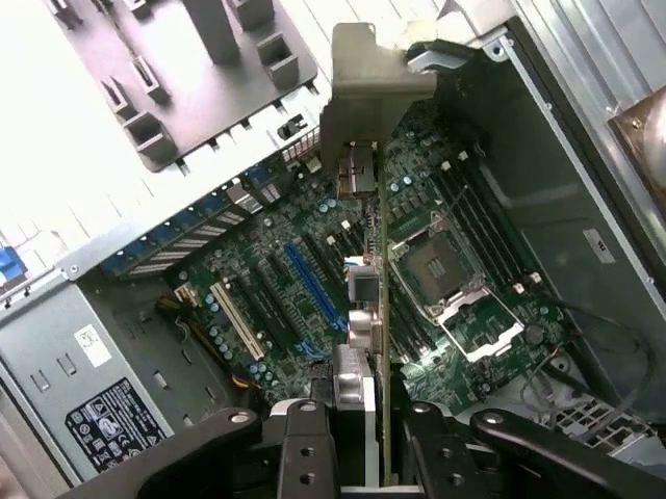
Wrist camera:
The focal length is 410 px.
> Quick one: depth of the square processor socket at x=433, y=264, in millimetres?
Estimated at 419 millimetres.
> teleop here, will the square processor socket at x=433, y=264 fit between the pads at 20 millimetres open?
No
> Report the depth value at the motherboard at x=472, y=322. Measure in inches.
Close to 16.6 inches.
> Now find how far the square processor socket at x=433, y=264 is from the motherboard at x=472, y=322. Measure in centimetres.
Approximately 7.4 centimetres.
